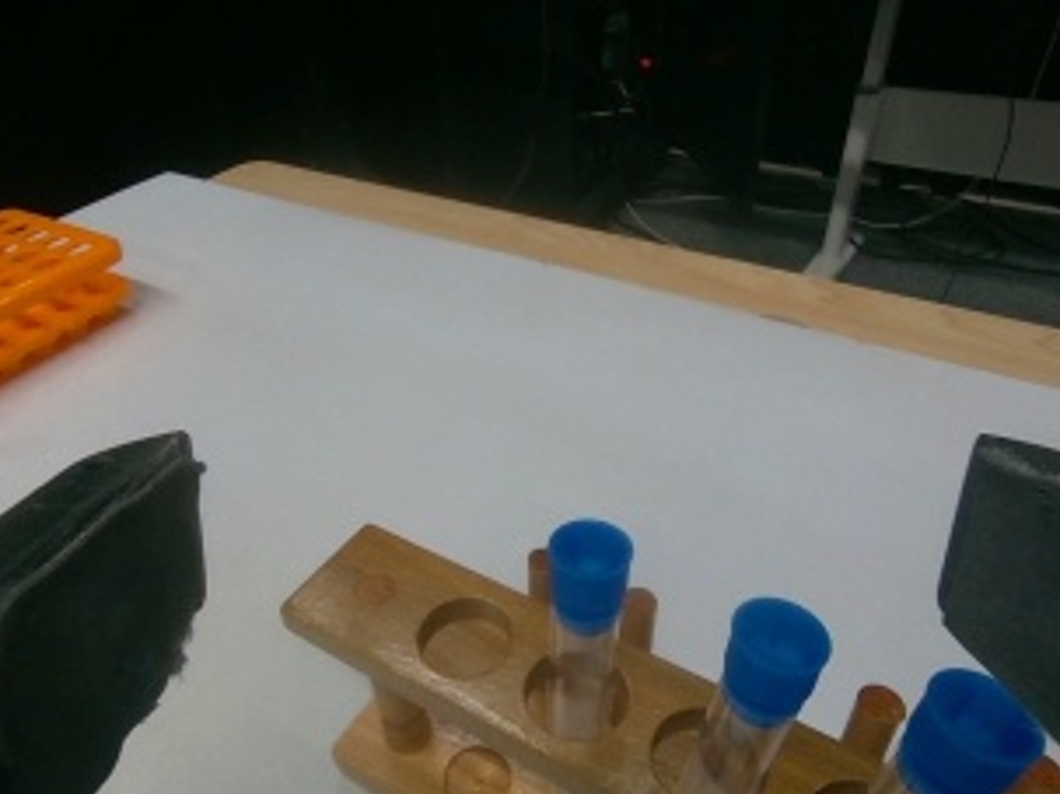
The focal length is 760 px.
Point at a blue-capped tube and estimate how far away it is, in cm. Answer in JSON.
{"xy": [778, 648], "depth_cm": 12.8}
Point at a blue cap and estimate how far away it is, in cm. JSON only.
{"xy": [974, 739], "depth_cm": 11.3}
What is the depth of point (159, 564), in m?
0.077
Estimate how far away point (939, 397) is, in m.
0.372
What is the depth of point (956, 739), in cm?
11.2
